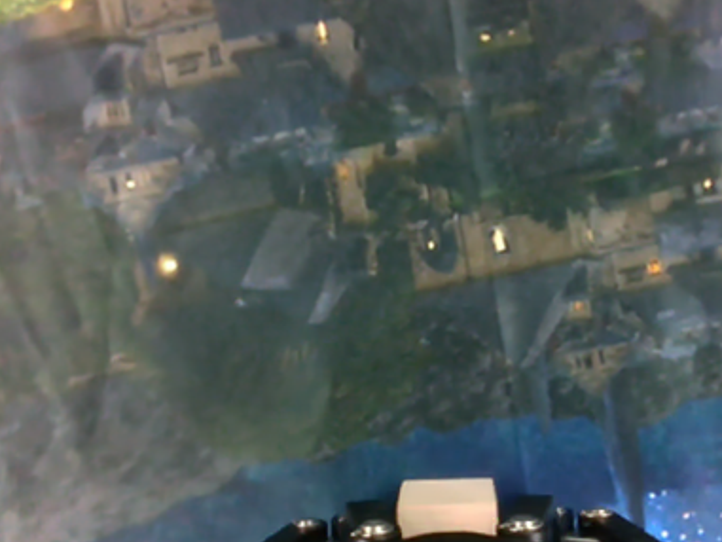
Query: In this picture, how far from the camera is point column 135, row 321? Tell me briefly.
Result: I'd estimate 28.7 cm.
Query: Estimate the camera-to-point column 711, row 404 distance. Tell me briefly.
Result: Its depth is about 26.5 cm.
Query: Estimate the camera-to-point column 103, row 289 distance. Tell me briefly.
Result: Looks like 28.8 cm.
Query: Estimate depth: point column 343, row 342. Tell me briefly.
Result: That's 27.9 cm.
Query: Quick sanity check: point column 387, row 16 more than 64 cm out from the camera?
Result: No.
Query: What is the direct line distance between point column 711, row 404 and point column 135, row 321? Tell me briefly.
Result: Best guess: 18.8 cm.
